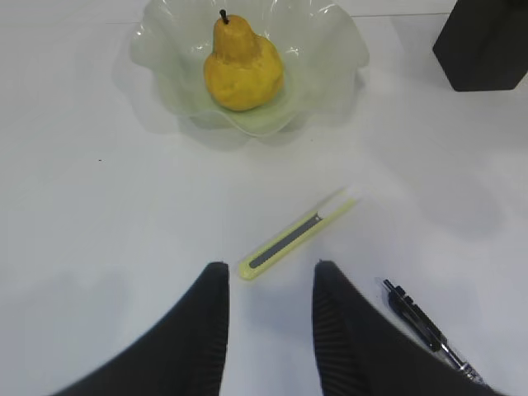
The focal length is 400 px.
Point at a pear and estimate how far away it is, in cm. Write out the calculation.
Location: (241, 64)
Edges: (234, 111), (254, 33)
Span in pixels = √((254 − 234)² + (111 − 33)²) = 81 px
Physical span ≈ 7.2 cm
Distance from the camera = focal length × physical span ÷ span in pixels = 400 × 7.2 ÷ 81 = 35.6 cm
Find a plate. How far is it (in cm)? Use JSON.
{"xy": [338, 49], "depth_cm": 40.4}
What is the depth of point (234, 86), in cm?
36.2
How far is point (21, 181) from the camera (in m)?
0.34
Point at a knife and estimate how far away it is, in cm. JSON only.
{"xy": [298, 236], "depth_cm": 32.5}
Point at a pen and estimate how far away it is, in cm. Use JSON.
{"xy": [425, 326], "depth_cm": 29.3}
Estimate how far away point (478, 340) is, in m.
0.30
